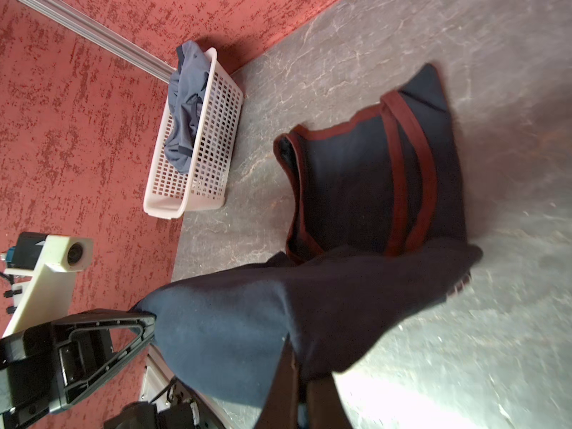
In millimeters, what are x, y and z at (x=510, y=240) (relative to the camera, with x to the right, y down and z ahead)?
(207, 23, 211)

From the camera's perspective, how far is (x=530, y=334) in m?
0.192

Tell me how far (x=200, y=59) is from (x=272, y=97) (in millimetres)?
168

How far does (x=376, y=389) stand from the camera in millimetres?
272

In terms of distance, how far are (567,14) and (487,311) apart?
0.880 feet

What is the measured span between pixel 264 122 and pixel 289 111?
79mm

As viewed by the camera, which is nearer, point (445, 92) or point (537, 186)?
point (537, 186)

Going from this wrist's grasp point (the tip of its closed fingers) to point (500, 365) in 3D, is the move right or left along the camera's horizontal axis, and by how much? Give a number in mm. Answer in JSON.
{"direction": "right", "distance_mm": 182}

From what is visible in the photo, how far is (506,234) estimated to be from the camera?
8.41 inches

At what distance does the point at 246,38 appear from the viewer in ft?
1.882

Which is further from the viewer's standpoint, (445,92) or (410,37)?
(410,37)

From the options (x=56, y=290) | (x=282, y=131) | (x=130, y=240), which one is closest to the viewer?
(x=56, y=290)

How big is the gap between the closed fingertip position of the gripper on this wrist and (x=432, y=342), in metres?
0.218

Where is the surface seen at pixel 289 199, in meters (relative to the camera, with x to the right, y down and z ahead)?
(0.007, -0.025, 0.429)

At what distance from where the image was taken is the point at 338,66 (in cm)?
40.1

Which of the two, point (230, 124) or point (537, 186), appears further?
point (230, 124)

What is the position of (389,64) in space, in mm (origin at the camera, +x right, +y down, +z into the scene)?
(148, -200, 332)

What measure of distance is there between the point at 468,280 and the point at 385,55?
0.300 meters

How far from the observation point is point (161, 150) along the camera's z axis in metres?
0.650

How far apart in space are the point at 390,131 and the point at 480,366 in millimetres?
248

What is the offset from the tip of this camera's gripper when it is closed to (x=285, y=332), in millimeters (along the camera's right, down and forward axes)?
(-6, 0, 13)

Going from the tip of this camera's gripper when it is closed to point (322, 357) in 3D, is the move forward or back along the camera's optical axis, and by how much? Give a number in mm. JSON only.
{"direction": "back", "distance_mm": 17}

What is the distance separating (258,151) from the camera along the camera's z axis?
528 mm

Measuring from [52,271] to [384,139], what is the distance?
0.386m

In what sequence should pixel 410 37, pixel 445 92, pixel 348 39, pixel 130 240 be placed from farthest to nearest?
pixel 130 240
pixel 348 39
pixel 410 37
pixel 445 92

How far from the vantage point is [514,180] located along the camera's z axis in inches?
8.49

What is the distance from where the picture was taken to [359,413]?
0.918ft
